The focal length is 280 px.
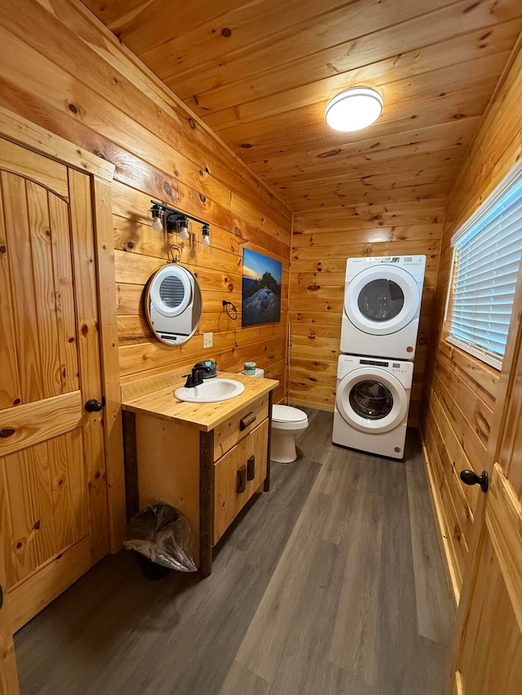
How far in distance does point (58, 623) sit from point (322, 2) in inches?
106

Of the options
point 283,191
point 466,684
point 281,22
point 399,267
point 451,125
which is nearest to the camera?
point 466,684

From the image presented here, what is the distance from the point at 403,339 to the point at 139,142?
7.33 ft

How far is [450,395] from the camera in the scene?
1.80 meters

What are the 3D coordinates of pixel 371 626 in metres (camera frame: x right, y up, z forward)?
(0.47, -1.18, 1.18)

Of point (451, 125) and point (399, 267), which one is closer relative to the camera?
point (451, 125)

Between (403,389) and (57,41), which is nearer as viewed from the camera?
(57,41)

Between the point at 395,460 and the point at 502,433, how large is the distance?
6.35 feet

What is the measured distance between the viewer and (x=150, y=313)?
151 cm

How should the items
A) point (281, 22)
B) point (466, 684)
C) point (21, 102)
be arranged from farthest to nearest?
point (281, 22) → point (21, 102) → point (466, 684)

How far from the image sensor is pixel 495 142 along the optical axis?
1431 mm

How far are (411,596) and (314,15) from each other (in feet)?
8.40

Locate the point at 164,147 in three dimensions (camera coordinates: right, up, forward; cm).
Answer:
(-53, 110, 152)

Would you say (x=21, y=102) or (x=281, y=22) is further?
(x=281, y=22)

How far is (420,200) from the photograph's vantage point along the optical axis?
2.78 m

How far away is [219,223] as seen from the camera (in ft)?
6.68

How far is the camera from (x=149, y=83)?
141 cm

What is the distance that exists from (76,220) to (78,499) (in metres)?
1.24

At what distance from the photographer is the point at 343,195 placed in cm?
283

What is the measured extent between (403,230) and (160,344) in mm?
2712

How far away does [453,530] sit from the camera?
57.2 inches

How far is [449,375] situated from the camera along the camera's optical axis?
6.14 feet

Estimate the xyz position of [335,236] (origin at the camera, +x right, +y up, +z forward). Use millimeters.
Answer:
(852, 1267, 3174)
